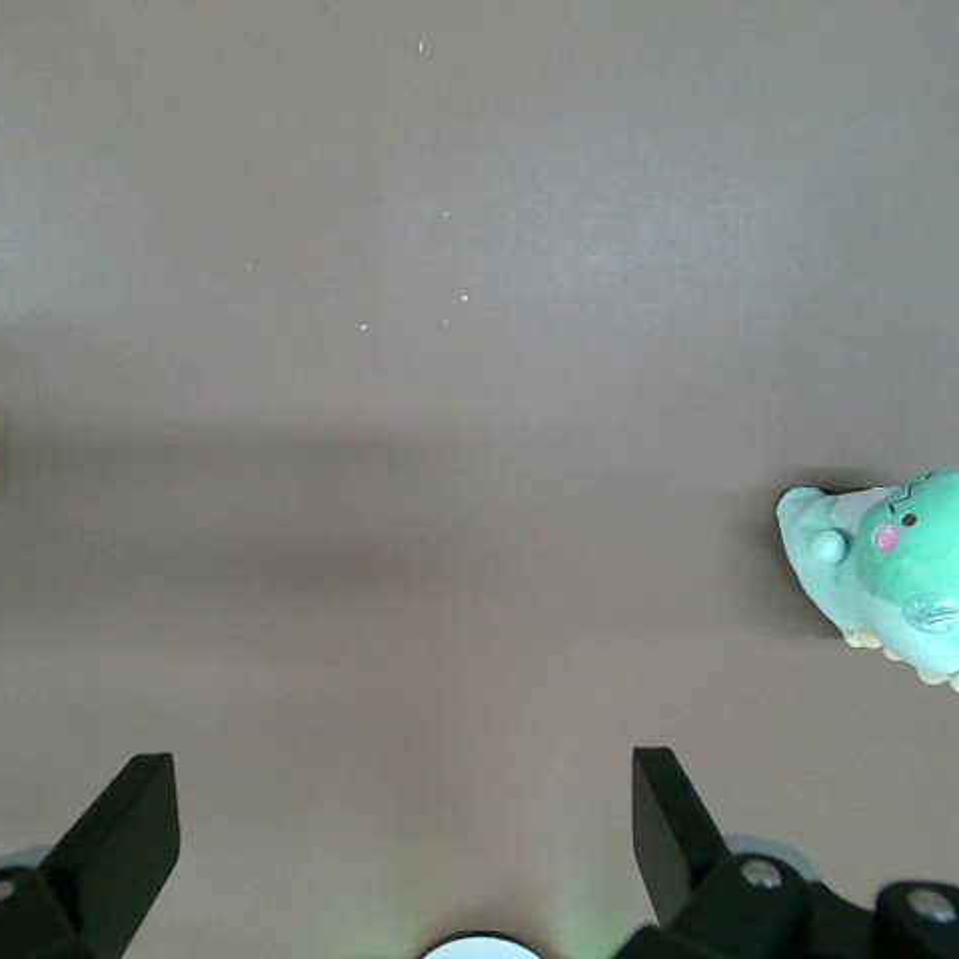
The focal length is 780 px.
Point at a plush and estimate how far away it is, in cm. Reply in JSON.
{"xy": [934, 570], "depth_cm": 44.9}
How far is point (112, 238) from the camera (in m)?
0.593
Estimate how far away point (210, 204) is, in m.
0.584
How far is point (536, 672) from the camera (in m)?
0.649
